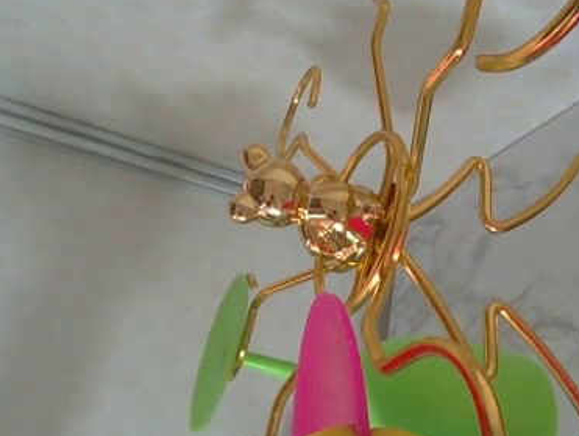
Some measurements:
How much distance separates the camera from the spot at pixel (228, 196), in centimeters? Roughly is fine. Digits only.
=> 89
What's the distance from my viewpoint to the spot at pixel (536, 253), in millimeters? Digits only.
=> 567
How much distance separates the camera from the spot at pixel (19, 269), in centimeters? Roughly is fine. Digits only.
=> 77
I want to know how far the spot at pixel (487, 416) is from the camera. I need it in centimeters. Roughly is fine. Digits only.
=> 10
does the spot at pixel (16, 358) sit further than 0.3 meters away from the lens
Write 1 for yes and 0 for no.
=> 1
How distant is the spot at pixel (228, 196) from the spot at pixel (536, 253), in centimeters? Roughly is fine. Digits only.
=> 46
